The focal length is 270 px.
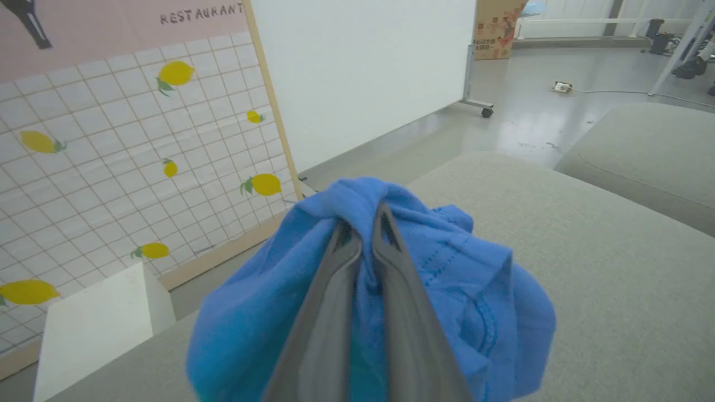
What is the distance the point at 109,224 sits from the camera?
2.039 ft

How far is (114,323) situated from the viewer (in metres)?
0.567

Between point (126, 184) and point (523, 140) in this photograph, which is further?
point (523, 140)

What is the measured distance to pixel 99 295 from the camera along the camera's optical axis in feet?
2.073

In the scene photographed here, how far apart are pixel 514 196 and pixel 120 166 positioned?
805mm

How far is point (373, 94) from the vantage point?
3.751 feet

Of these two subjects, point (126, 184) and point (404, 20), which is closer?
point (126, 184)

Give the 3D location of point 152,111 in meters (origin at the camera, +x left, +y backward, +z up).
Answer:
(0.445, -0.584, 0.171)

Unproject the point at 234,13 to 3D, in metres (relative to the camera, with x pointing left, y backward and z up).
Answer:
(0.273, -0.602, 0.397)

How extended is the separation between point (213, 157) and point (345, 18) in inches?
25.27

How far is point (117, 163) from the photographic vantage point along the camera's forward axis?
0.583 m

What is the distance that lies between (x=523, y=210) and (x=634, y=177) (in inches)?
11.32

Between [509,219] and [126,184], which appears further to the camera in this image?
[126,184]

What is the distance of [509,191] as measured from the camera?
0.469m

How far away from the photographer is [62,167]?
0.526m

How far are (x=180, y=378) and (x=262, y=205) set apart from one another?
614 mm

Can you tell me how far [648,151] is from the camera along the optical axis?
1.705 ft

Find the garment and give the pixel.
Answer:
(447,291)
